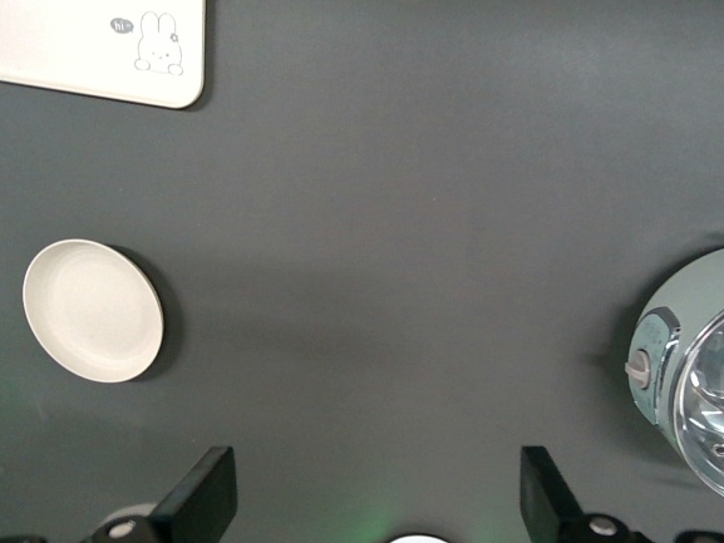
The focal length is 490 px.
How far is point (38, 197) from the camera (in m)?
0.627
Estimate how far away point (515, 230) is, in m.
0.556
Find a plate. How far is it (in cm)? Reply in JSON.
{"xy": [93, 310], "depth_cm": 66.0}
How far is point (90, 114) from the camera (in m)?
0.585
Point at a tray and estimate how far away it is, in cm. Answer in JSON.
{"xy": [103, 40], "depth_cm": 55.6}
